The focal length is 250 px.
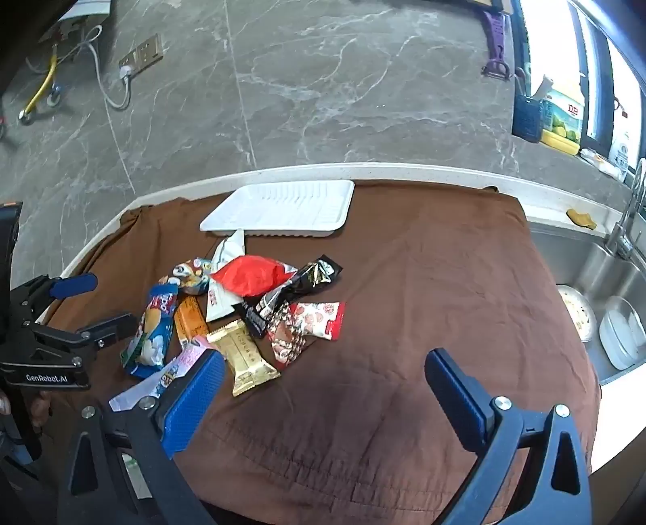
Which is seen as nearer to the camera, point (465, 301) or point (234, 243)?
point (465, 301)

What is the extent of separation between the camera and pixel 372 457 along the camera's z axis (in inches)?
6.25

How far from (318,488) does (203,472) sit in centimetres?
10.6

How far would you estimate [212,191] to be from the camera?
56.1 cm

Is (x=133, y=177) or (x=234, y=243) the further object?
(x=133, y=177)

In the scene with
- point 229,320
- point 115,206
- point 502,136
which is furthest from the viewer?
point 115,206

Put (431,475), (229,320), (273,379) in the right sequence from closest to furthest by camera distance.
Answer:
(431,475) < (273,379) < (229,320)

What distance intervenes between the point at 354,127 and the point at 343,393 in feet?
1.542

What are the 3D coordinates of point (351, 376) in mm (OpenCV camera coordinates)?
(26, 94, 219)

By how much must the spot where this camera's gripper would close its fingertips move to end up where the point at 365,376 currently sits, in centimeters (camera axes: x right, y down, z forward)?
(3.9, 5.7, 8.7)

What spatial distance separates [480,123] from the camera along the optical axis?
1.191 ft

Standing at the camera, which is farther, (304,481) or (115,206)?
(115,206)

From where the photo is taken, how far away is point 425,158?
1.484 ft

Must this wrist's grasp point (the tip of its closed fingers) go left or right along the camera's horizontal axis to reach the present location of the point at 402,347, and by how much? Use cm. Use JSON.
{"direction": "right", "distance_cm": 7.9}

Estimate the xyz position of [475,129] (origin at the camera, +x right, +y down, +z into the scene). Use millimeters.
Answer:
(318, -308, 376)

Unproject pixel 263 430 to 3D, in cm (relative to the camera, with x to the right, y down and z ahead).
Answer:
(-5.3, 13.7, 18.6)

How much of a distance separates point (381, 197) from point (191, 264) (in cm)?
36.5

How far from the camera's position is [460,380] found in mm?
75

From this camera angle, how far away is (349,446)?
0.556 feet

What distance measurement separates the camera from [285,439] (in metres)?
0.179

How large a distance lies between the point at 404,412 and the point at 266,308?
174 millimetres

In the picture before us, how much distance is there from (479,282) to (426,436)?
0.211 meters

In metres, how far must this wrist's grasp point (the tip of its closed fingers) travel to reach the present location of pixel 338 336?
0.130

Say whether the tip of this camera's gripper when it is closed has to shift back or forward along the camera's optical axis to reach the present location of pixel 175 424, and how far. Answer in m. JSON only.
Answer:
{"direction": "back", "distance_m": 0.071}

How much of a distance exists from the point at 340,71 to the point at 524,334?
52.2 cm

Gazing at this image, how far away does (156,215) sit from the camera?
0.549 m

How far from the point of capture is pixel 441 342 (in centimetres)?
23.0
